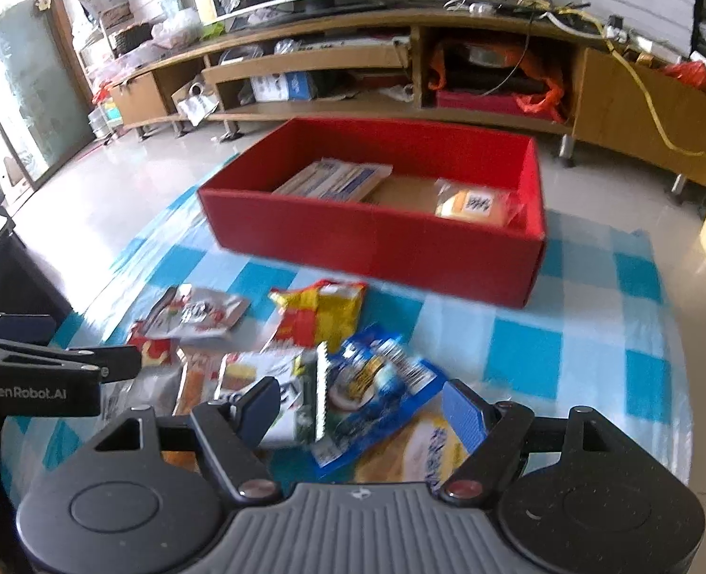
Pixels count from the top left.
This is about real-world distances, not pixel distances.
Between the point at [494, 84] and the point at [196, 118], the distance is 1.014 meters.
Between the point at [589, 50] and the point at [453, 526], the distance is 0.861 meters.
Between the point at [450, 118] and the point at [506, 238], the distance is 0.738 meters.
The picture puts the point at [494, 84] at a depth of 0.729 meters.
The distance between the lens and the point at [589, 50] is 0.494 meters.
Looking through the camera, the point at [591, 285] is about 0.248 meters away.
Relative to the point at [453, 526], the point at [450, 118] is further back by 0.760 meters.
Measured from the camera, the point at [506, 238] is 0.204 meters away.
